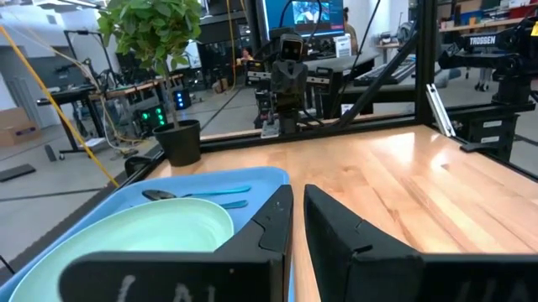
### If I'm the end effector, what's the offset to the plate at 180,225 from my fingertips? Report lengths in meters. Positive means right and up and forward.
(-0.154, -0.195, 0.265)

